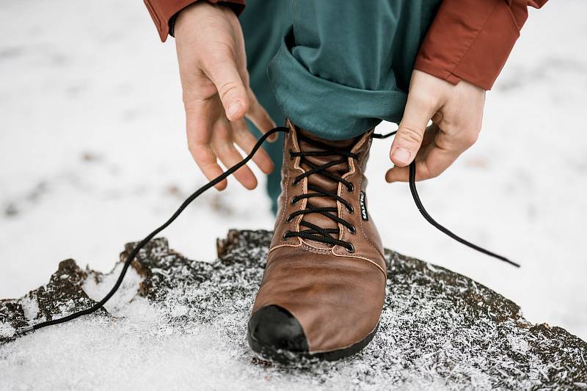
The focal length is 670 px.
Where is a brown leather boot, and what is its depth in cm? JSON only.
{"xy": [320, 255], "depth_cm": 58.1}
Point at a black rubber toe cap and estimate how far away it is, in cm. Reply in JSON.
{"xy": [277, 329], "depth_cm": 50.9}
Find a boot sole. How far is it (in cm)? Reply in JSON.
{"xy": [307, 356], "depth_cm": 51.3}
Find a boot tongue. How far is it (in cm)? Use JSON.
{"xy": [323, 179], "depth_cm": 62.9}
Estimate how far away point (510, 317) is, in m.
0.606
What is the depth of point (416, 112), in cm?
55.5
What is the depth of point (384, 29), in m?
0.545
